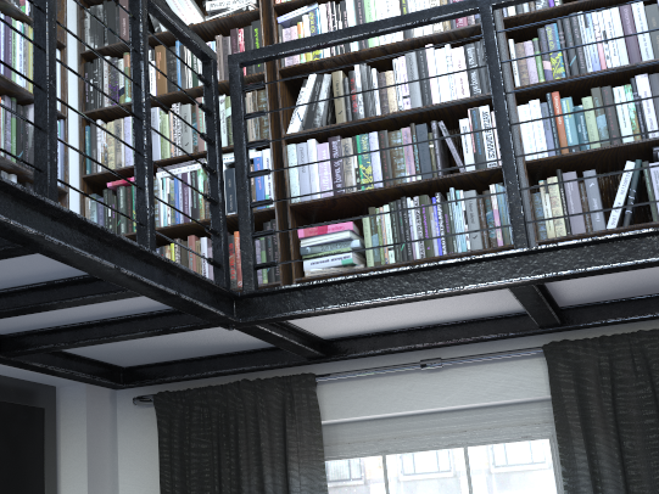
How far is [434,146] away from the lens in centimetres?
403

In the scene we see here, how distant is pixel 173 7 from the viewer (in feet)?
14.9

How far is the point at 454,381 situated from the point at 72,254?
6.54 feet

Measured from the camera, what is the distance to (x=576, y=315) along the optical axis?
395 cm

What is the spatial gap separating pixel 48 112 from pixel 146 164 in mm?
507

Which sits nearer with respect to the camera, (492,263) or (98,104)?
(492,263)

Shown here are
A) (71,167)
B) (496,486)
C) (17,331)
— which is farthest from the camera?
(71,167)

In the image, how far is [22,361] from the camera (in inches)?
146

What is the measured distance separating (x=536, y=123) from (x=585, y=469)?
4.00ft

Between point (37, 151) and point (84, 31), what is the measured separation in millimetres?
2396

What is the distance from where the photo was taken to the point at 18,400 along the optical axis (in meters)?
4.00

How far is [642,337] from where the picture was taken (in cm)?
382

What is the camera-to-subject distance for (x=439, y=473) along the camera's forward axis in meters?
4.17

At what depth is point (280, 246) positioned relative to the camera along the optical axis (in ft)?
13.5

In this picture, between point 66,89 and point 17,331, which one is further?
point 66,89

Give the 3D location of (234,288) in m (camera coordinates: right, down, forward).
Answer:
(-0.36, 0.16, 4.12)

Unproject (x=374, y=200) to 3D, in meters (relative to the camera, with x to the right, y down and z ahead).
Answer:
(0.17, -0.18, 4.16)

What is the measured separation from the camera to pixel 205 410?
14.0 feet

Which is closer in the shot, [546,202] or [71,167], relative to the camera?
[546,202]

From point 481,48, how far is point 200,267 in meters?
1.37

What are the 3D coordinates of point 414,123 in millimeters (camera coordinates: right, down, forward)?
(330, -481, 4198)

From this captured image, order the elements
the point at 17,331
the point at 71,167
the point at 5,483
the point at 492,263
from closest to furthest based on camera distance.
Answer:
the point at 492,263 < the point at 17,331 < the point at 5,483 < the point at 71,167

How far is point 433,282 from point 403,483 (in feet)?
4.12
